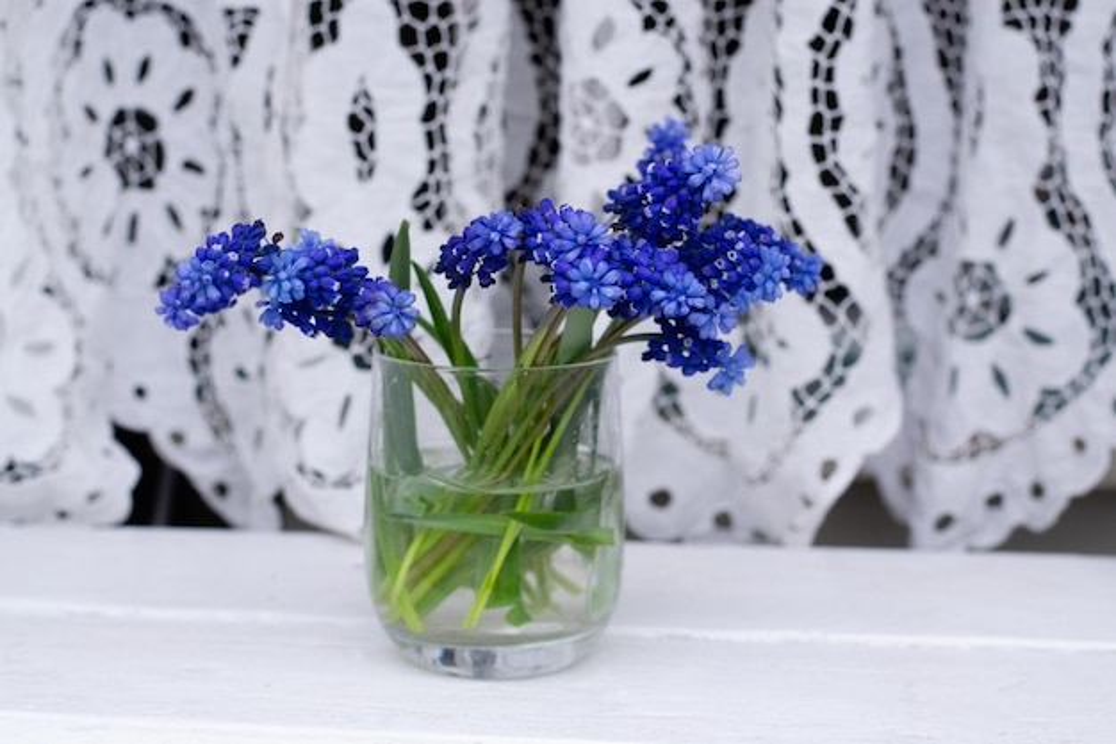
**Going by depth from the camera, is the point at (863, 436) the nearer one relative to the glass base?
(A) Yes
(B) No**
(B) No

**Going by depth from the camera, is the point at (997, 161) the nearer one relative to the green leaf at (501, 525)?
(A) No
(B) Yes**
(A) No

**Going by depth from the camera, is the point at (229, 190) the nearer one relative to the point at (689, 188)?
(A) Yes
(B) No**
(B) No

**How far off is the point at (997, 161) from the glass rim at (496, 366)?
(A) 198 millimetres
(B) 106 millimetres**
(A) 198 millimetres

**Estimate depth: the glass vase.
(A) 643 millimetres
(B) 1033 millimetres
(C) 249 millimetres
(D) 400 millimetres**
(A) 643 millimetres

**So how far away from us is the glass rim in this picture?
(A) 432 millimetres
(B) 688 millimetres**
(B) 688 millimetres

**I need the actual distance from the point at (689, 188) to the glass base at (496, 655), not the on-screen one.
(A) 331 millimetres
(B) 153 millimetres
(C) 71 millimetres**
(B) 153 millimetres

